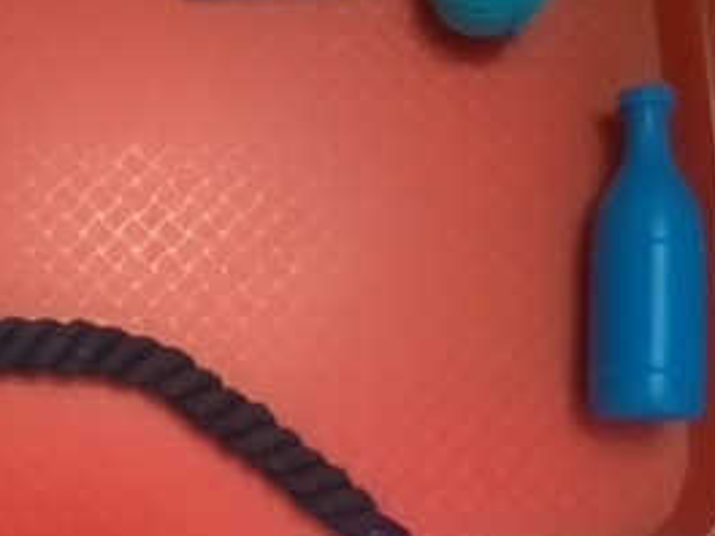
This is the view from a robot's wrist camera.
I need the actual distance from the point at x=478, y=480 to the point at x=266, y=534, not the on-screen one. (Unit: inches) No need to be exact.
Close to 3 inches.
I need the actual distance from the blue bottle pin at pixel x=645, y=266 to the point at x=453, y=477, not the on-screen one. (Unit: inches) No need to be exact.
Close to 4 inches.
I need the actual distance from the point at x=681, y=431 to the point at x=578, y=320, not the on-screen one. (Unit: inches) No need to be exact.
Close to 2 inches.
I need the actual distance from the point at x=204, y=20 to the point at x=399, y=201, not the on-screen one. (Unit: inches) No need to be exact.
Close to 4 inches.
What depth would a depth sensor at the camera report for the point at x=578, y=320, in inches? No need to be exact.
I'd estimate 13 inches.
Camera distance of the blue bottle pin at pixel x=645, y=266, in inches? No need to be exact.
About 12 inches from the camera.
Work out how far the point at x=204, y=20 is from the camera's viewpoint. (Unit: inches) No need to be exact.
Roughly 12 inches.
